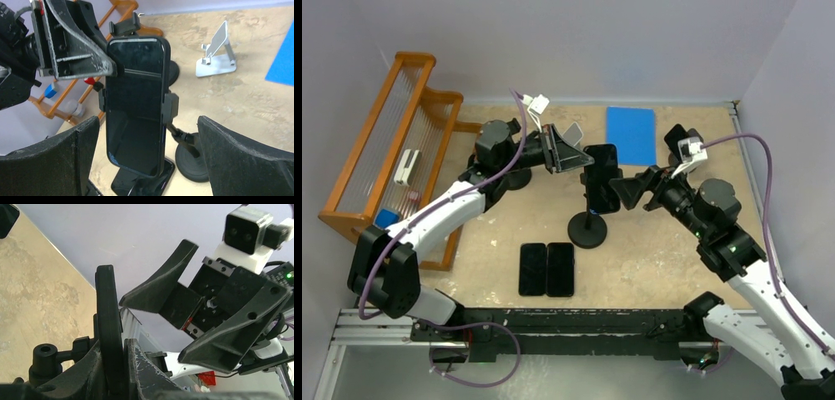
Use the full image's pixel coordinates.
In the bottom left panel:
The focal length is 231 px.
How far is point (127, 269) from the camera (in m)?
0.745
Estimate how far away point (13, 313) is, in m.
0.460
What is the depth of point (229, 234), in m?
0.266
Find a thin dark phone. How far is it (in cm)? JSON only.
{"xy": [109, 308], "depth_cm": 12.9}
